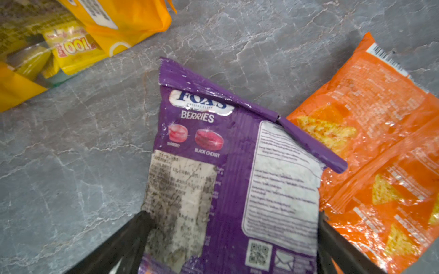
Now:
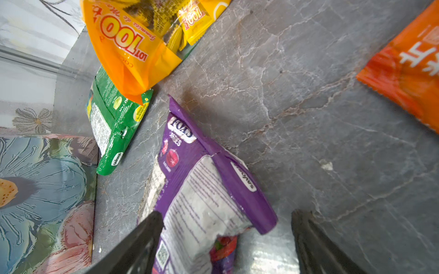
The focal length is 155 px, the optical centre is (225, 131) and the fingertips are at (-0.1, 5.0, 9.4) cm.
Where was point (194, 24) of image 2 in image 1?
[76, 53]
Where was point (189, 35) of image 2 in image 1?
[65, 63]
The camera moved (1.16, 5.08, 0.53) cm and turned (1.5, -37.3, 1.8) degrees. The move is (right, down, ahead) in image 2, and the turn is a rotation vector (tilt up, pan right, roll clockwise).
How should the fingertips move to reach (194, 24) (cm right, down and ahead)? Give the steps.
In image 1: (76, 53)
Lens distortion: small
Without the rotation = (76, 53) rotated by (-1.5, 37.3, -1.8) degrees = (206, 81)
Shift in y = 81 − 24 = 57 px
Pixels from centre = 81 − 131 = -50 px
Depth = (focal length × move down − pixels from centre × move ahead) / shift = (155 × 5.08 − (-50) × 0.53) / 57 = (787.4 − (-26.5)) / 57 = 813.9 / 57 = 14.3 cm
Right of the camera ≈ -2.9 cm
Down from the camera ≈ -9.3 cm
Offset = (right, down, depth) − fingertips = (-2.9, -9.3, 14.3) − (-0.1, 5.0, 9.4) = (-2.8, -14.3, 4.9) cm
Between the fingers? no
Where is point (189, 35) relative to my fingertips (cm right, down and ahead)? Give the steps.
In image 1: (65, 63)
Lens distortion: small
Without the rotation = (65, 63) rotated by (-1.5, 37.3, -1.8) degrees = (201, 89)
Shift in y = 89 − 35 = 54 px
Pixels from centre = 89 − 131 = -42 px
Depth = (focal length × move down − pixels from centre × move ahead) / shift = (155 × 5.08 − (-42) × 0.53) / 54 = (787.4 − (-22.26)) / 54 = 809.66 / 54 = 15.0 cm
Right of the camera ≈ -3.5 cm
Down from the camera ≈ -8.8 cm
Offset = (right, down, depth) − fingertips = (-3.5, -8.8, 15.0) − (-0.1, 5.0, 9.4) = (-3.4, -13.8, 5.6) cm
Between the fingers? no
